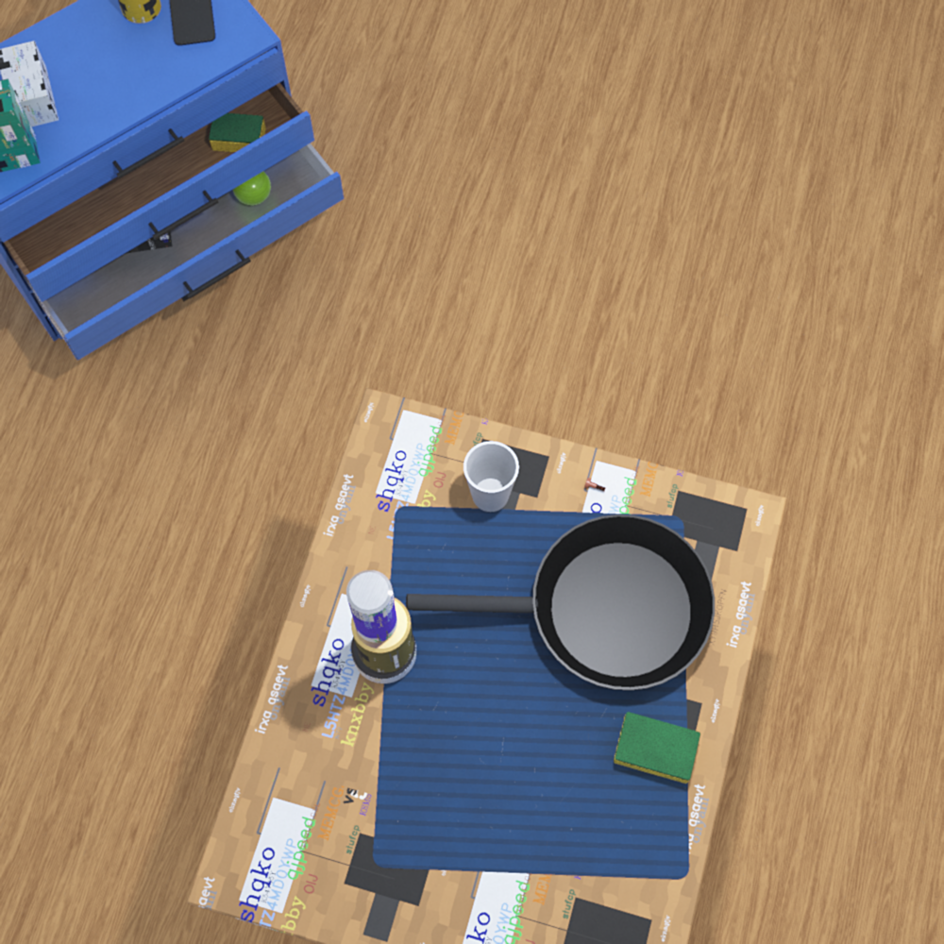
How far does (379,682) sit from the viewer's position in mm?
1881

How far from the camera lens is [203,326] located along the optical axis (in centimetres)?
298.2

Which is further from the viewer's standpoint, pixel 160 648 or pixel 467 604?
pixel 160 648

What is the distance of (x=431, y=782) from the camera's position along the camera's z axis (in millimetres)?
1839

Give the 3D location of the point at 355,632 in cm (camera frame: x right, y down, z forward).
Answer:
(-14.4, 19.9, 176.3)

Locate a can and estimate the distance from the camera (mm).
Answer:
[372,605], 1637 mm

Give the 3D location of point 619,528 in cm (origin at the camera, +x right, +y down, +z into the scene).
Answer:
(20.0, 7.6, 193.7)

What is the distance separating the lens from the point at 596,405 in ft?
9.553

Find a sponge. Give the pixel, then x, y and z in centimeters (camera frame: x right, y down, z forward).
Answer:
(657,748), at (23.7, 35.3, 182.6)

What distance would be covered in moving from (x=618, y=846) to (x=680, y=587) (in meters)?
0.353

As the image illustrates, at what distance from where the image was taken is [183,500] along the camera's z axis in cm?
283.8

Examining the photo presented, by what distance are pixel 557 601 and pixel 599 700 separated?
144 millimetres

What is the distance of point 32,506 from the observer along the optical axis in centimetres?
283.4

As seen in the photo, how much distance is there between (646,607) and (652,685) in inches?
4.86

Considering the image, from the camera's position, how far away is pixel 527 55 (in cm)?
323.4

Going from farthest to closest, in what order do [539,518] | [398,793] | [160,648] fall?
[160,648]
[539,518]
[398,793]

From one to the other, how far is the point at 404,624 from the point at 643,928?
1.574 feet

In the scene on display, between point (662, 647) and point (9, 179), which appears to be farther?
point (9, 179)

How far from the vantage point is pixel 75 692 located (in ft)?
8.844
